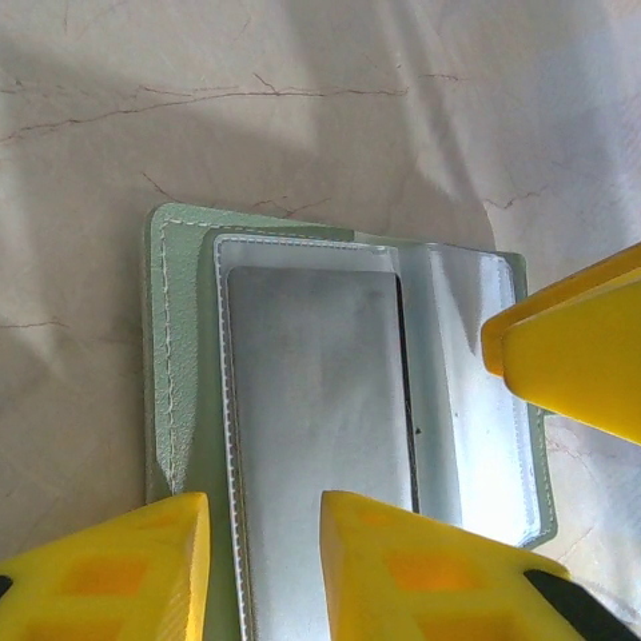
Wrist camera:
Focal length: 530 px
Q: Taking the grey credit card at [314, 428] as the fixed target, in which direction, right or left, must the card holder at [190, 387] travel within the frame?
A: Right.
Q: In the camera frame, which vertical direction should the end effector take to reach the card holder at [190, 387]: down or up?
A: Up.
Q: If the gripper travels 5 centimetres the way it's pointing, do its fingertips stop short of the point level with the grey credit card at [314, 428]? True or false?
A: False.
